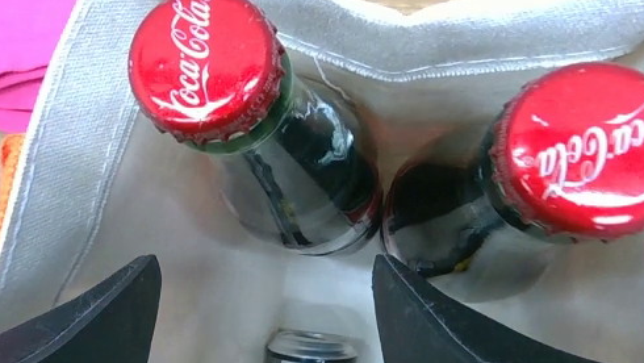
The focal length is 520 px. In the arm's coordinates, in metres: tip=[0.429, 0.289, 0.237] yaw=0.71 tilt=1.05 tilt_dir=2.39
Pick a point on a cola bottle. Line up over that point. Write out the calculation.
Cola bottle: at (216, 82)
Where the gripper would land: (336, 280)
Error right in the image ~ 0.008 m, ignoring height (the point only appears left of the landing spot because of the viewpoint)
Error up in the image ~ 0.028 m
Image right, in the arm's axes = (cos(yaw), sin(yaw)) = (cos(0.71), sin(0.71)) = (0.758, 0.652)
Image up, in the arm's axes = (-sin(yaw), cos(yaw)) = (-0.652, 0.758)
Move = error right * image right + error up * image up = 0.008 * (0.758, 0.652) + 0.028 * (-0.652, 0.758) = (-0.012, 0.026) m
New position = tip + move = (0.429, 0.289) + (-0.012, 0.026) = (0.417, 0.315) m
Distance to move = sqrt((-0.012)**2 + 0.026**2) = 0.029 m
Already lined up (within 0.02 m)? 0.029 >= 0.02, so no
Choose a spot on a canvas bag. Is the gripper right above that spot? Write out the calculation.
Canvas bag: at (107, 191)
Where the gripper would land: (336, 280)
Error right in the image ~ -0.043 m
Error up in the image ~ 0.022 m
Image right, in the arm's axes = (cos(yaw), sin(yaw)) = (cos(0.71), sin(0.71)) = (0.758, 0.652)
Image up, in the arm's axes = (-sin(yaw), cos(yaw)) = (-0.652, 0.758)
Move = error right * image right + error up * image up = -0.043 * (0.758, 0.652) + 0.022 * (-0.652, 0.758) = (-0.047, -0.011) m
New position = tip + move = (0.429, 0.289) + (-0.047, -0.011) = (0.382, 0.278) m
Distance to move = sqrt((-0.047)**2 + (-0.011)**2) = 0.048 m
Lined up (within 0.02 m)? 0.048 >= 0.02, so no
